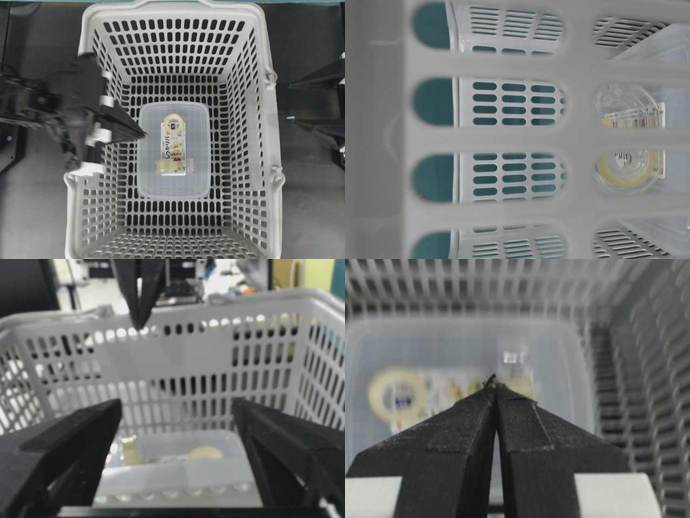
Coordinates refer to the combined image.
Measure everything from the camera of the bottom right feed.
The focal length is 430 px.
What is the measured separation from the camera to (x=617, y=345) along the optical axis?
47.0 centimetres

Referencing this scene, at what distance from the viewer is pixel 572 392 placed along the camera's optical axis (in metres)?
0.356

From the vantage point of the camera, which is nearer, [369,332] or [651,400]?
[369,332]

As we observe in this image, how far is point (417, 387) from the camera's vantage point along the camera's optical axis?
1.097 ft

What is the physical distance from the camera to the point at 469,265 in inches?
15.84

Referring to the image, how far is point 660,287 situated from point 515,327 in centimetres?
15.1

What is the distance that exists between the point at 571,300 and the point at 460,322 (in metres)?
0.150

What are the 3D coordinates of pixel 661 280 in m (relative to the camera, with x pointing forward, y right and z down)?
(0.405, 0.136, -0.102)

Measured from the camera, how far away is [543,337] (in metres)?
0.372

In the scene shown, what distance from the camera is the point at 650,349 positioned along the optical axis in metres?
0.433

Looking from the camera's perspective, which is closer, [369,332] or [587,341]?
[369,332]

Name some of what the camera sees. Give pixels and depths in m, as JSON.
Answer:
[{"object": "container", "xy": [358, 372], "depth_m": 0.338}, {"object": "slotted walls", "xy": [674, 353], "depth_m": 0.391}, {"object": "dispenser", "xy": [442, 390], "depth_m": 0.343}]

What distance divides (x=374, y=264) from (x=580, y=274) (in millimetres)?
200

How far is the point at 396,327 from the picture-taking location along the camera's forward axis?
35.7 cm

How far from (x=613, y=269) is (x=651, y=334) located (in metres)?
0.075

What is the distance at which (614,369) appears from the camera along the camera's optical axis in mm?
458

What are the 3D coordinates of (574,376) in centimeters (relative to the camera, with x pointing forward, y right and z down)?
(36.0, 4.8, -1.0)
